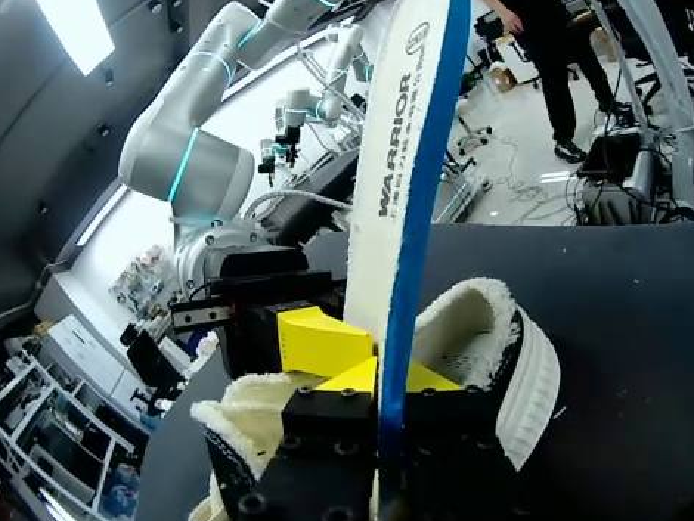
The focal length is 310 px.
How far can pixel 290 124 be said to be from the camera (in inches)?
52.06

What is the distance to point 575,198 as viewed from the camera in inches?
47.39

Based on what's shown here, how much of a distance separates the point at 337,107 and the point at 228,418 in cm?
143.1

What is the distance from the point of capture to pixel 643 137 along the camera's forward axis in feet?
2.02

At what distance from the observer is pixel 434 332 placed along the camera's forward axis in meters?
0.15

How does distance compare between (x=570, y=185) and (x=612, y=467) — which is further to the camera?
(x=570, y=185)

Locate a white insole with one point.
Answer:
(411, 124)

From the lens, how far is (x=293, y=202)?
123.8 centimetres

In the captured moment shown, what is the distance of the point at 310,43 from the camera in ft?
14.87

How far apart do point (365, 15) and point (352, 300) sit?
6.58 m

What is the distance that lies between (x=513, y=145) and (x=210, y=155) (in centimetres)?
240.1

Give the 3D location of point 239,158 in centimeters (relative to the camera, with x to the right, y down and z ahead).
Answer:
(-13.1, -12.0, 34.6)

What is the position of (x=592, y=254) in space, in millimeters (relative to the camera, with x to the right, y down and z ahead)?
(149, -2, 148)

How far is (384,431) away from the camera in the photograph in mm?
81

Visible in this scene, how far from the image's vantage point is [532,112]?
224.4cm

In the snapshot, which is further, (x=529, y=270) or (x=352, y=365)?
(x=529, y=270)

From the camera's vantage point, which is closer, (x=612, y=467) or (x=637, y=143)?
(x=612, y=467)

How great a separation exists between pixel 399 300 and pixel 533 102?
10.905 ft
